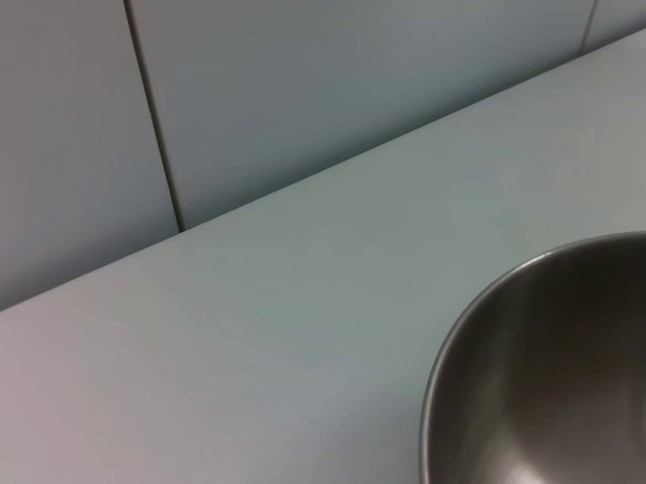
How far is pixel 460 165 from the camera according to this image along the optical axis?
424 mm

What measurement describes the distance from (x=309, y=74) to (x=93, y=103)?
0.431 ft

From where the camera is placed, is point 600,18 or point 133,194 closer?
point 133,194

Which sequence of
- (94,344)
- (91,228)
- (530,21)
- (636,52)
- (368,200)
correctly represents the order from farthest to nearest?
(636,52) > (530,21) > (368,200) > (91,228) > (94,344)

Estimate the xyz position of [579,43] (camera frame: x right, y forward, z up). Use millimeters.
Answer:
(229, 538, 175)

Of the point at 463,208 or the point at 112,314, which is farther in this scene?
the point at 463,208

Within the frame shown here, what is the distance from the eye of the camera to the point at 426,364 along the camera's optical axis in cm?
31.2

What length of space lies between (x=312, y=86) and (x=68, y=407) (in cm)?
23.1

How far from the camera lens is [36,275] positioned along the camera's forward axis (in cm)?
35.6

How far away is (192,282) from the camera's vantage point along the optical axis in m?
0.35

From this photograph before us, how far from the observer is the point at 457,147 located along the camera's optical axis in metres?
0.44

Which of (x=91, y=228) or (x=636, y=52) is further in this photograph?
(x=636, y=52)

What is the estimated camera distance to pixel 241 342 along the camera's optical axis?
32.4 cm

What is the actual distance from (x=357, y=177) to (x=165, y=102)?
0.14m

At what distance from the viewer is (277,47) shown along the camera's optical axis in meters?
0.36

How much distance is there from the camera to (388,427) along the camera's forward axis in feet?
0.94

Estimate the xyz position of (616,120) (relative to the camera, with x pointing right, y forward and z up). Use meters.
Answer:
(0.222, 0.460, 0.092)

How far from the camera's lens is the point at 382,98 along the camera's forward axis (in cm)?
42.9

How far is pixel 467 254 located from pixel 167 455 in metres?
0.20

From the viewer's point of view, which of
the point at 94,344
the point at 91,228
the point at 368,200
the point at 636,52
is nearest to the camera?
the point at 94,344

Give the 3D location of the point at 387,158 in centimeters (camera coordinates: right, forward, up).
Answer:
(5.0, 43.1, 6.0)

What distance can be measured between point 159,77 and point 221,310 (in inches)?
5.08

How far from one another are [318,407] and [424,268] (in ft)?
0.36
